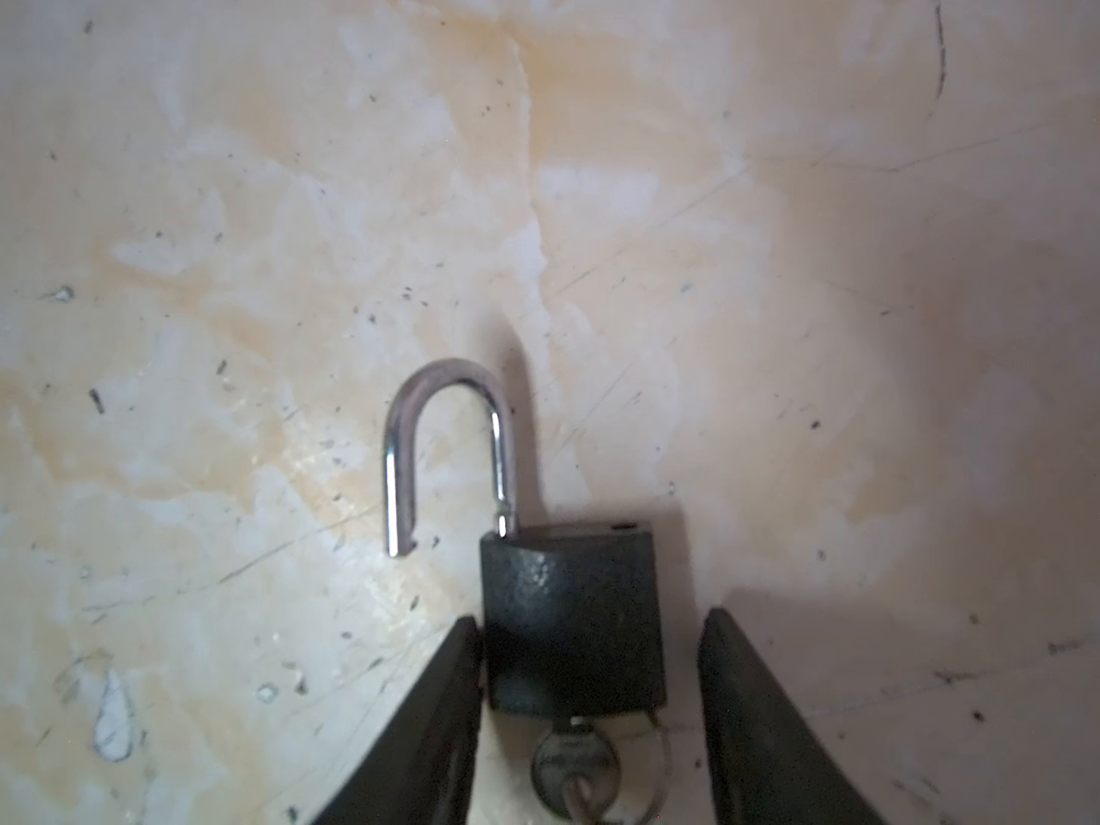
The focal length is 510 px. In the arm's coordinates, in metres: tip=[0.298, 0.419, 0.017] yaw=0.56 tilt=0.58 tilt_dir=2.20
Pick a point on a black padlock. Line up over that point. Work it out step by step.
Black padlock: at (573, 618)
Spot straight below the gripper: (579, 651)
Error right in the image ≈ -0.001 m
Error up in the image ≈ 0.009 m
Image right, in the arm's axes = (cos(yaw), sin(yaw)) = (cos(0.56), sin(0.56)) = (0.847, 0.531)
Image up, in the arm's axes = (-sin(yaw), cos(yaw)) = (-0.531, 0.847)
Move = error right · image right + error up · image up = -0.001 · (0.847, 0.531) + 0.009 · (-0.531, 0.847) = (-0.006, 0.007) m
Goal = tip + move = (0.298, 0.419) + (-0.006, 0.007) = (0.292, 0.426) m
Distance to move = √((-0.006)² + 0.007²) = 0.009 m
Lined up before the move (within 0.02 m)? 0.009 < 0.02, so yes
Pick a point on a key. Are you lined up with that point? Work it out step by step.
Key: at (569, 770)
Spot straight below the gripper: (579, 651)
Error right in the image ≈ -0.001 m
Error up in the image ≈ -0.019 m
Image right, in the arm's axes = (cos(yaw), sin(yaw)) = (cos(0.56), sin(0.56)) = (0.847, 0.531)
Image up, in the arm's axes = (-sin(yaw), cos(yaw)) = (-0.531, 0.847)
Move = error right · image right + error up · image up = -0.001 · (0.847, 0.531) + (-0.019) · (-0.531, 0.847) = (0.009, -0.017) m
Goal = tip + move = (0.298, 0.419) + (0.009, -0.017) = (0.307, 0.402) m
Distance to move = √(0.009² + (-0.017)²) = 0.019 m
Lined up (within 0.02 m)? 0.019 < 0.02, so yes
